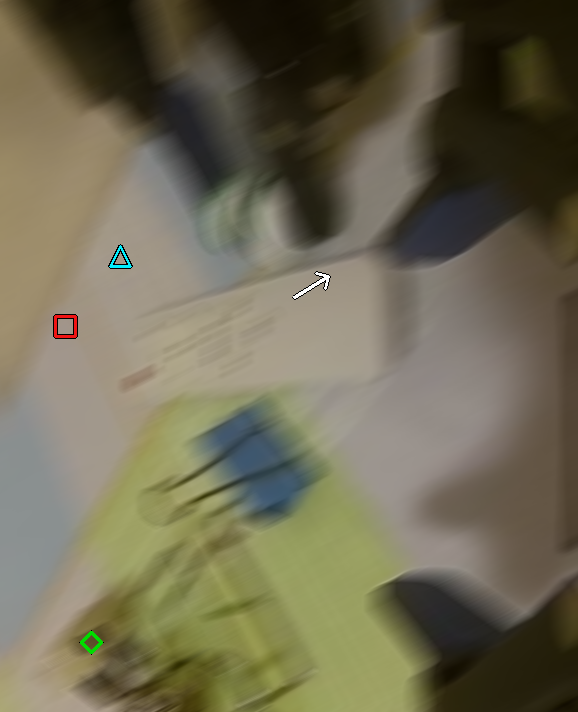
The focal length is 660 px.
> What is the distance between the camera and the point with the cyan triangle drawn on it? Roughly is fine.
32 cm
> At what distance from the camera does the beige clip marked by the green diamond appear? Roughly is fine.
26 cm
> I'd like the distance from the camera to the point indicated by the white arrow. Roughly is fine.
21 cm
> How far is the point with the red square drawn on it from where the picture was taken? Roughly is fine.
35 cm
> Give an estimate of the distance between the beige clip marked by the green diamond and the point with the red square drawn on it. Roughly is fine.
17 cm
